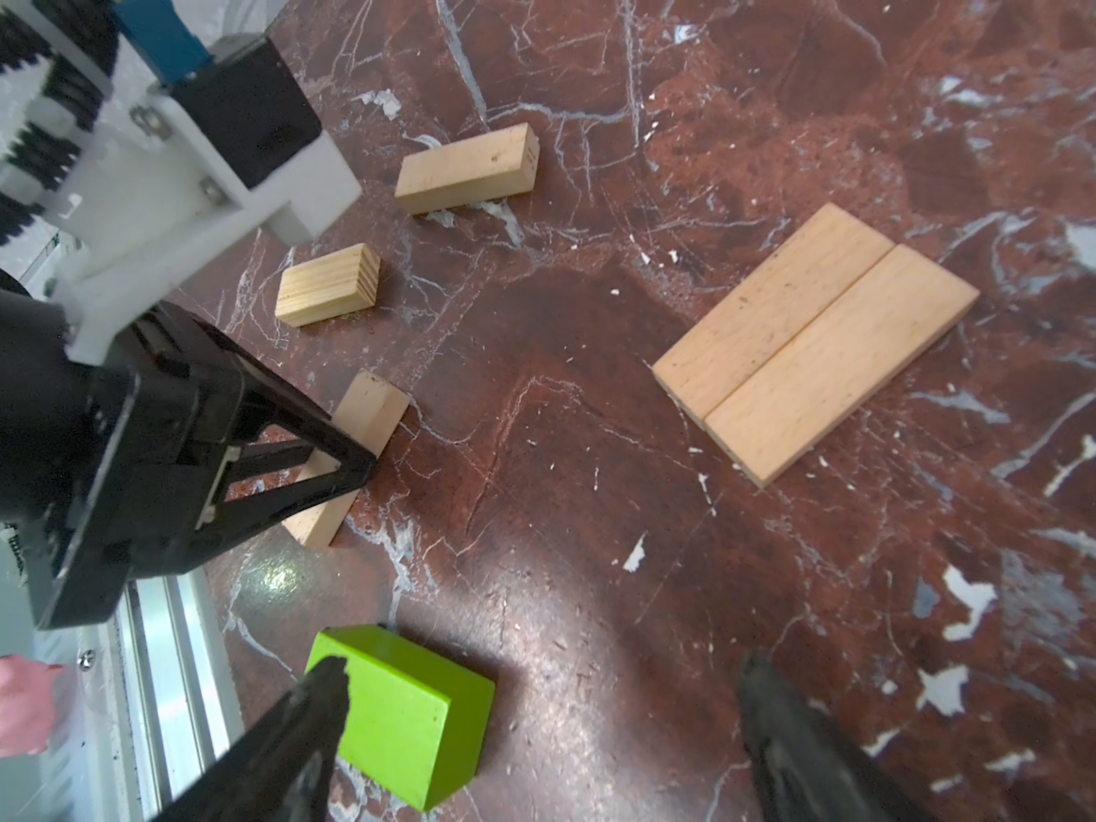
Relative to the plank near (329, 286), is the lime-green block near (420, 703) closer to or farther from the camera?
=> Closer
Compared with the plank near (329, 286), is the lime-green block near (420, 703) down or up in the picture?
=> Down
which way does the pale wood block near (908, 301) move in the image to get to the lime-green block near (420, 703), up or down?
=> Down
Assess: is the plank near (329, 286) too wide for a finger spread of 2 inches? Answer yes or no.
=> No
Which direction, right or left, gets the pale wood block near (908, 301) over to the plank near (329, 286)?
=> Left
Which side of the image would the lime-green block near (420, 703) move toward on its way to the pale wood block near (908, 301), the left or the right?
=> Right
